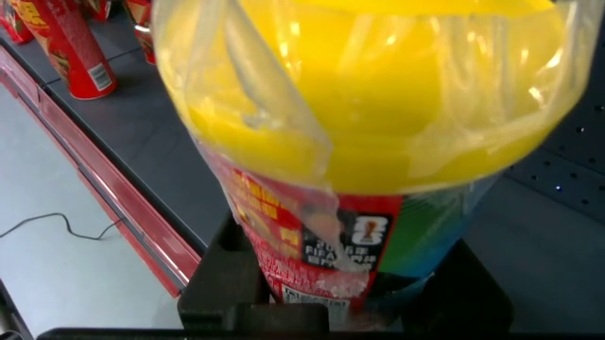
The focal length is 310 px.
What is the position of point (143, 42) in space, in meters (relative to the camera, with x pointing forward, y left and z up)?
(0.474, 0.241, 0.198)

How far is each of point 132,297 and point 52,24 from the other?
1053 millimetres

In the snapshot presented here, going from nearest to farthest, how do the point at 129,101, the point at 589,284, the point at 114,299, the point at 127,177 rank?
the point at 589,284 → the point at 127,177 → the point at 129,101 → the point at 114,299

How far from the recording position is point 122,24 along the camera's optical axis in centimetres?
60.4

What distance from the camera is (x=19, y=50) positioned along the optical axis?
55.7 cm

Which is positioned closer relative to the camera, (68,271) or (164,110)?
(164,110)

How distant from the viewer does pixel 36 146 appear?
1630mm

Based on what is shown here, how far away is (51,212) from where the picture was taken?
1390mm

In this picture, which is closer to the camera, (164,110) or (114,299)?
(164,110)

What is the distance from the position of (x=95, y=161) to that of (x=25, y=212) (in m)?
1.41

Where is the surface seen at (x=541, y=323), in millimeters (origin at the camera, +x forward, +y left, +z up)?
(249, -194, -122)

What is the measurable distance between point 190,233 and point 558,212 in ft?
1.24

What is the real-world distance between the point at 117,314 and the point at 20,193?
85.4 cm

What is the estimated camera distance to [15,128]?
1714 mm

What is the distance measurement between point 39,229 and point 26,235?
4.9cm

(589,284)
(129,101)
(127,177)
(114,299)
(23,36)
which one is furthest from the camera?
(114,299)

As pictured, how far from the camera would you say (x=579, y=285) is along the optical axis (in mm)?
271

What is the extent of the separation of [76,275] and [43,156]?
75.1 cm

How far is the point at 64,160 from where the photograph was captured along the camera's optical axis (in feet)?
5.11

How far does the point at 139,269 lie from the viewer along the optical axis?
1.20 m

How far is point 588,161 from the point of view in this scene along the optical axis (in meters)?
0.29

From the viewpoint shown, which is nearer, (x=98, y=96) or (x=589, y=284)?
(x=589, y=284)

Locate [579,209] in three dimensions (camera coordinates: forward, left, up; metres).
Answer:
(0.320, -0.289, -0.039)
